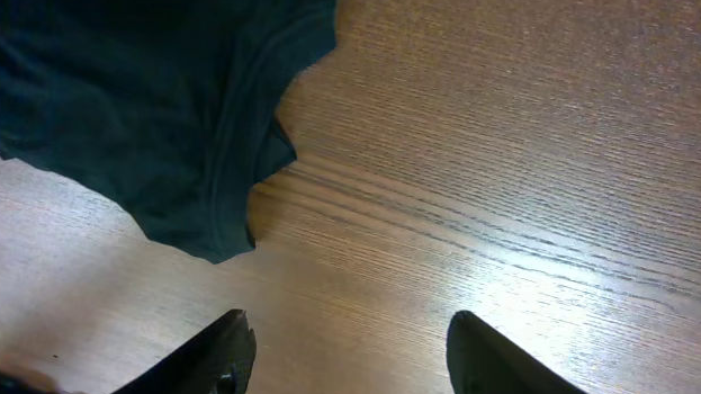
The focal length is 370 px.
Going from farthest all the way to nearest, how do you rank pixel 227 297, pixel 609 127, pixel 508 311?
1. pixel 227 297
2. pixel 508 311
3. pixel 609 127

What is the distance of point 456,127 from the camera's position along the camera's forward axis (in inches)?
7.53

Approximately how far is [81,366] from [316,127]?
0.358m

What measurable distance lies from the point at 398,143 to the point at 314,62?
0.204 ft

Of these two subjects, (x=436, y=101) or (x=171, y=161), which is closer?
(x=436, y=101)

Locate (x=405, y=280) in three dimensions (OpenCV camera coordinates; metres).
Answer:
(0.036, 0.054, 0.237)

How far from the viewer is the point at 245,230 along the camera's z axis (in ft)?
0.798

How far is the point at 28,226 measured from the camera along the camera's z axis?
29.1 centimetres

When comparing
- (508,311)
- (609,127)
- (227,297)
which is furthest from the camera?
(227,297)

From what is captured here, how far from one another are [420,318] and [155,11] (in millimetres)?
243

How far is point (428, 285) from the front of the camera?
23.4cm

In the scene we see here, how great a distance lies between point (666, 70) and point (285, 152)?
190mm

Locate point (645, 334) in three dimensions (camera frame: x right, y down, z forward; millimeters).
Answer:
(177, 83, 218)

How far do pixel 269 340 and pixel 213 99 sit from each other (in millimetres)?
186

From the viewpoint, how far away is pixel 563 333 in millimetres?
229

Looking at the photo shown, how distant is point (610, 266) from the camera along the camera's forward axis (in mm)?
205

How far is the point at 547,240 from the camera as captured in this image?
0.676ft

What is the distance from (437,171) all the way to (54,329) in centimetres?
38.3

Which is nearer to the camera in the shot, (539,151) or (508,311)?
(539,151)

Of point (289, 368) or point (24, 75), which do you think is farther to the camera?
point (289, 368)

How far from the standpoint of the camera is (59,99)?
23.2cm

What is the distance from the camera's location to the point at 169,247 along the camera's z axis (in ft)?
0.878

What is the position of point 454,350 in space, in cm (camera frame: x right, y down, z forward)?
(2.6, 3.8, 9.1)
